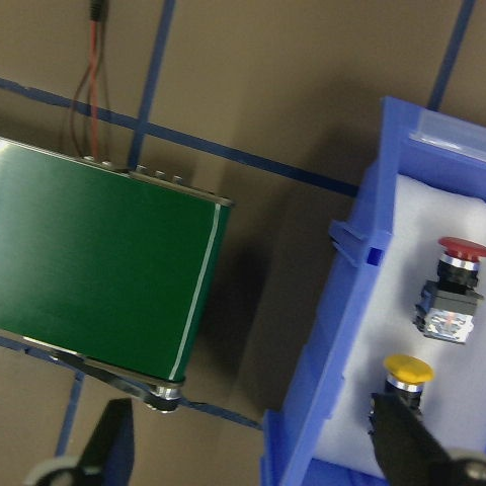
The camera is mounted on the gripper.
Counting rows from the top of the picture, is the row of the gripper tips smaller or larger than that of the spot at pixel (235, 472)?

smaller

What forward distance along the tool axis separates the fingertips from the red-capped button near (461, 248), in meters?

0.203m

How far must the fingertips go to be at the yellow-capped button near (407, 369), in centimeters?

26.6cm

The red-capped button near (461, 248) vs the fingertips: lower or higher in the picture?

higher

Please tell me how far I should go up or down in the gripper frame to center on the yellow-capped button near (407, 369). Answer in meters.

down 0.068m

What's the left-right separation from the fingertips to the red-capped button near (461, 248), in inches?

right 6.8in

